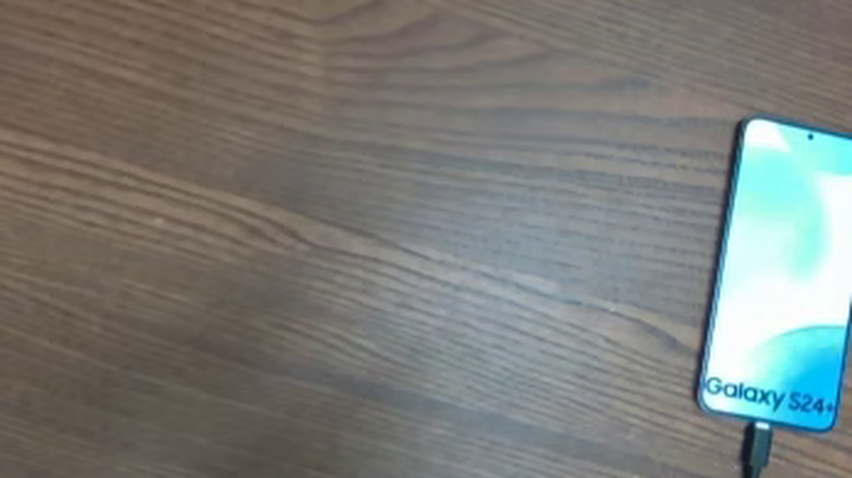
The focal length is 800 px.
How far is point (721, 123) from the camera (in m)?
0.42
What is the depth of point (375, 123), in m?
0.41
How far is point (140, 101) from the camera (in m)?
0.40
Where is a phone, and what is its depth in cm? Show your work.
Position in the image: (787, 280)
Edge pixels: (763, 420), (812, 127)
Size in the image = sqrt((812 - 763)^2 + (420 - 127)^2) = 297 px
Actual size: about 15.6 cm
Depth = focal length * actual size / size in the image = 800 * 15.6 / 297 = 42.0 cm
